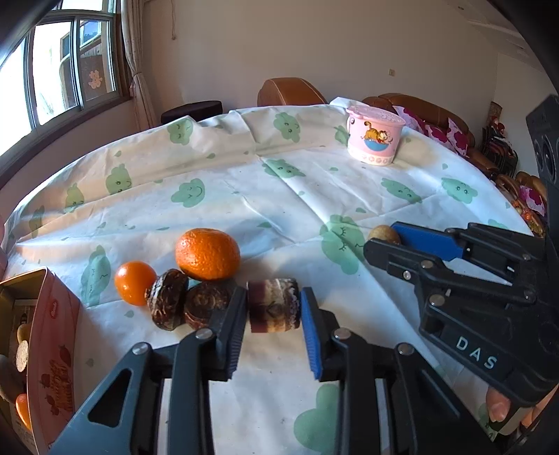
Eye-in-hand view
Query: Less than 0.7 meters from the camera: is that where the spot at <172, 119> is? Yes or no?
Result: No.
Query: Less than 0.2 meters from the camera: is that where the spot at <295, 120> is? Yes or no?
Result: No.
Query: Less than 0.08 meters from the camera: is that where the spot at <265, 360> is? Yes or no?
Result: No.
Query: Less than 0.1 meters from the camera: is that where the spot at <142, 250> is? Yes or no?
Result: No.
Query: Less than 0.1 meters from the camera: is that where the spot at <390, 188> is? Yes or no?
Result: No.
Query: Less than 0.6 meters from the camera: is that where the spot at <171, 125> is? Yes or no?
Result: Yes.
